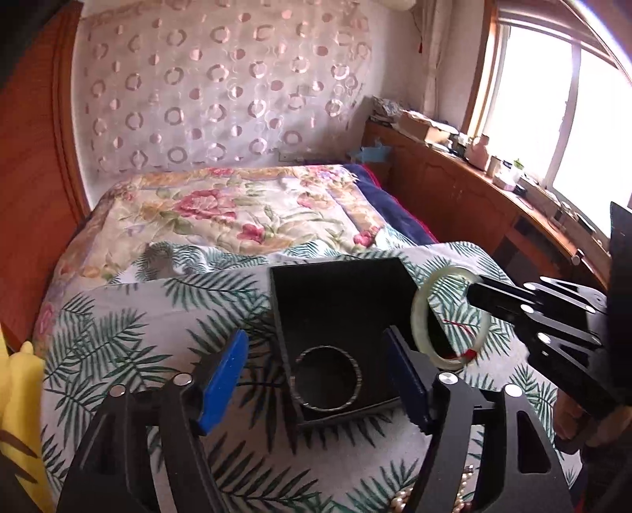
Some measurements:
[INFO] Euclidean distance the palm-leaf bedspread located at [138, 316] to the spot at [263, 253]: 52.0 centimeters
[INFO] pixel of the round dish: not in the image
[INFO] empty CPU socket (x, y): empty CPU socket not found
[INFO] the spot at [330, 345] distance to camera: 21.4 centimeters
[INFO] closer: the spot at [387, 276] or the spot at [284, 476]: the spot at [284, 476]
